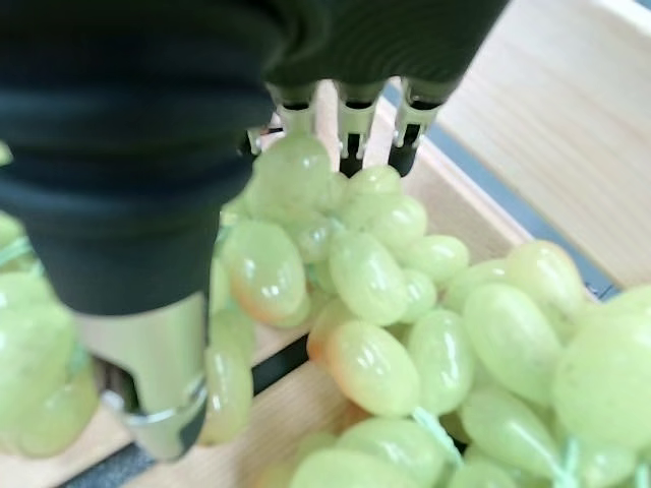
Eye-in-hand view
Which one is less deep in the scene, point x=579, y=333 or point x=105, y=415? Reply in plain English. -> The closer one is point x=579, y=333.
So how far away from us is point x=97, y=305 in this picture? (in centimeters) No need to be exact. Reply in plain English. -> Around 6 cm.
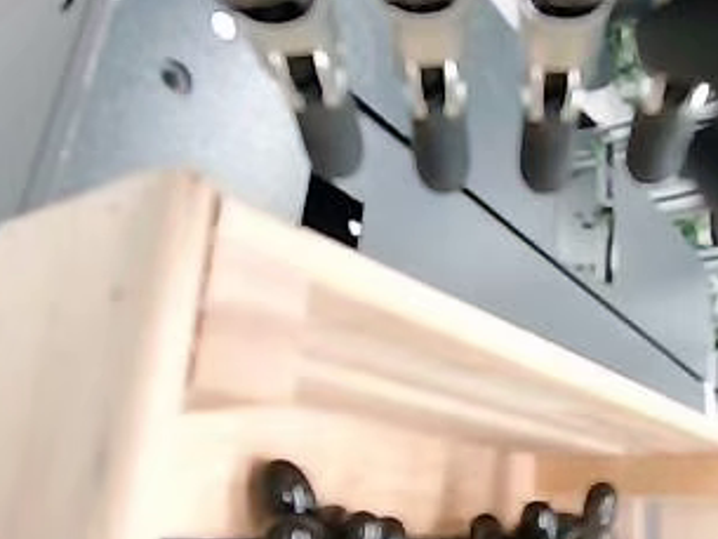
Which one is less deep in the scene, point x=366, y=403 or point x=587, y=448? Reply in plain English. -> The closer one is point x=366, y=403.
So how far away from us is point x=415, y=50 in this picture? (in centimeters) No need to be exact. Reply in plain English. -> Around 14 cm.
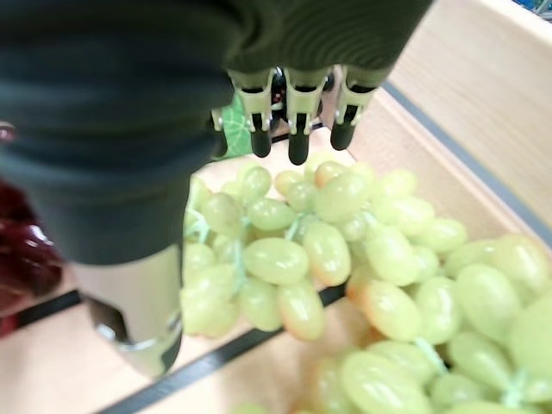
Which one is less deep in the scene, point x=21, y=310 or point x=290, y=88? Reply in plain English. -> The closer one is point x=290, y=88.
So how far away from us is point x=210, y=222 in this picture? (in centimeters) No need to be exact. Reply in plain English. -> Around 15 cm.
